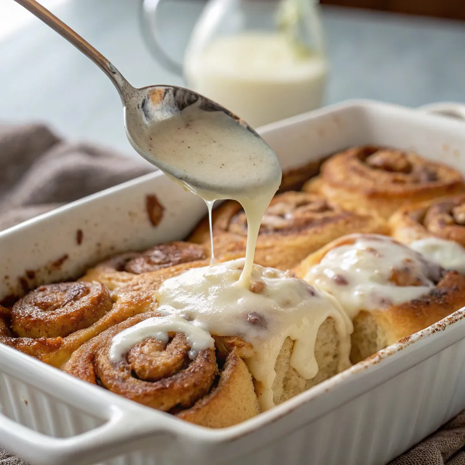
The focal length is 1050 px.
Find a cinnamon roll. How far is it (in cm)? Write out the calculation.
Pixel: (284, 229)
Opposite edges: (189, 238), (383, 220)
Apparent size = √((383 − 189)² + (238 − 220)²) = 195 px
Physical size ≈ 9.2 cm
Depth = focal length × physical size ÷ apparent size = 1050 × 9.2 ÷ 195 = 49.5 cm
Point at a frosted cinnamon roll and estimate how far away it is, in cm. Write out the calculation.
Pixel: (266, 324)
Opposite edges: (174, 276), (347, 366)
Apparent size = √((347 − 174)² + (366 − 276)²) = 195 px
Physical size ≈ 7.6 cm
Depth = focal length × physical size ÷ apparent size = 1050 × 7.6 ÷ 195 = 40.9 cm
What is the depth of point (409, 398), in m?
0.397
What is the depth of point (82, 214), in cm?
46.2
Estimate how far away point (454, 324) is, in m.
0.391
